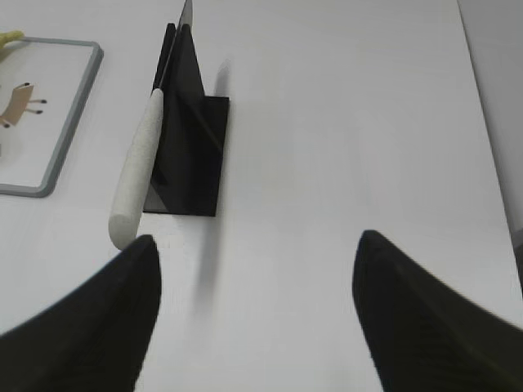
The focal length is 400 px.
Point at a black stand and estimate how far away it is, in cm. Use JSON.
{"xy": [184, 188], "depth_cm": 41.2}
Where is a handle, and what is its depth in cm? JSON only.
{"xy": [135, 177], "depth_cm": 28.5}
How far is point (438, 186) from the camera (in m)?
0.444
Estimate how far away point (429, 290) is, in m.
0.086
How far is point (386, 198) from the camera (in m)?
0.437
